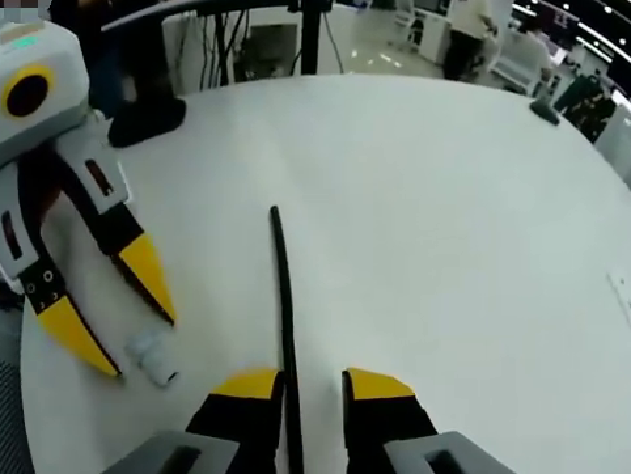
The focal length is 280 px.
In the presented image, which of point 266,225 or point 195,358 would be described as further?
point 266,225

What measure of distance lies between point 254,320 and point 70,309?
104 millimetres

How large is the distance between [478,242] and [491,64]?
9.937ft

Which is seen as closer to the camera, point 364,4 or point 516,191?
point 516,191

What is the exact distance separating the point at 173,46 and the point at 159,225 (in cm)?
145.3

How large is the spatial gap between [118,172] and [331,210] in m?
0.15

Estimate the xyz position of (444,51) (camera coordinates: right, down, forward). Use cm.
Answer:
(184.6, -258.1, 294.0)

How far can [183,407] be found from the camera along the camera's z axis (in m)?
0.12

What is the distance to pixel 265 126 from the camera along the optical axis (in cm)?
27.5

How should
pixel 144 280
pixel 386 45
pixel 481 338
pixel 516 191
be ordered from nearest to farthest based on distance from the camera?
1. pixel 144 280
2. pixel 481 338
3. pixel 516 191
4. pixel 386 45

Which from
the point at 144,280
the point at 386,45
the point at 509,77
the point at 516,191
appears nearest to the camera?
the point at 144,280

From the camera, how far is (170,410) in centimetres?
11.3

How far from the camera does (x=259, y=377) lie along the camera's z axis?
0.09 m

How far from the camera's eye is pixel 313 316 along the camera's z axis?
157mm

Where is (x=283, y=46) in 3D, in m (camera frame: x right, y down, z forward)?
(-0.216, -1.390, 1.667)

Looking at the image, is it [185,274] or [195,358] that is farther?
[185,274]

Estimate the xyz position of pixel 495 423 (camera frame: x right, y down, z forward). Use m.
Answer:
(0.115, 0.116, 0.116)

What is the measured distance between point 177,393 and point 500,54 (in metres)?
3.24

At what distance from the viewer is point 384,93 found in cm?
36.0

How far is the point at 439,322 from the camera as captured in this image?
15.9cm

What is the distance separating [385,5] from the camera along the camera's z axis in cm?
371.1

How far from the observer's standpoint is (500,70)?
194.8cm

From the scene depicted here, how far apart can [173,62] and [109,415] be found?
1.61m
